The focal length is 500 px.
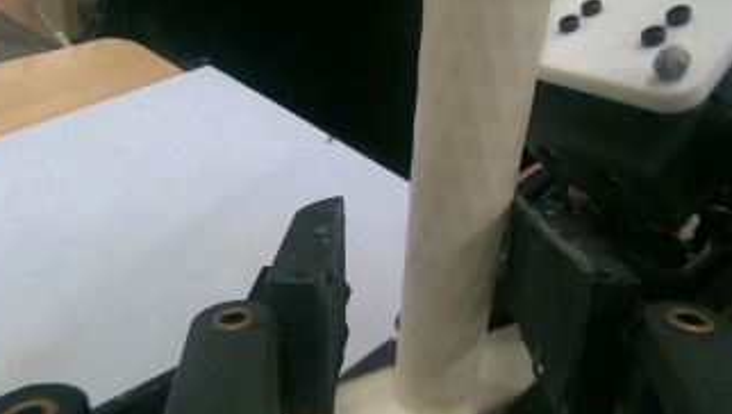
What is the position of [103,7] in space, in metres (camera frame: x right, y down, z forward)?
(-0.656, -0.496, 1.268)

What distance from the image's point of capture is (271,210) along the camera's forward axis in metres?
0.311

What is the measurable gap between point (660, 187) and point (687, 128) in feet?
0.041

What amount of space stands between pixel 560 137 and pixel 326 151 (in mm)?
276

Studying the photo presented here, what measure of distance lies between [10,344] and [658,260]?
0.241 metres

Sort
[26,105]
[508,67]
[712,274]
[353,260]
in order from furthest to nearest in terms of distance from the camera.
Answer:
[26,105] > [353,260] > [712,274] > [508,67]

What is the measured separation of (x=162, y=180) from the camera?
0.997 ft

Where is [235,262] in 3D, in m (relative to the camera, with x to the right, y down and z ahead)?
(-0.072, 0.031, 0.272)

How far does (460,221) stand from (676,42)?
0.175 ft

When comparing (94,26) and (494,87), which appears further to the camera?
(94,26)

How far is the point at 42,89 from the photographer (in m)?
0.370

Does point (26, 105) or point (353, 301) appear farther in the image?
point (26, 105)

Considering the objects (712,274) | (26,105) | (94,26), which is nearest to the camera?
(712,274)

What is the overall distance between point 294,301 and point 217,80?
365 millimetres

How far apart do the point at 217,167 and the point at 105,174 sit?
65 millimetres

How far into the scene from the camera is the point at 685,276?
112mm

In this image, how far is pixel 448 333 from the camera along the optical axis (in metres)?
0.113

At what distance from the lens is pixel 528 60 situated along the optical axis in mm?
93

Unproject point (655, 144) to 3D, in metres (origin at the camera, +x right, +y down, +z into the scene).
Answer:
(0.058, -0.013, 0.098)

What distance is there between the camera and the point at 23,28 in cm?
165.8

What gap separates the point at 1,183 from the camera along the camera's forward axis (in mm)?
268

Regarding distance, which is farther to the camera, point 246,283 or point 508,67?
point 246,283

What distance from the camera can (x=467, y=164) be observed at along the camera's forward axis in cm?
9.8
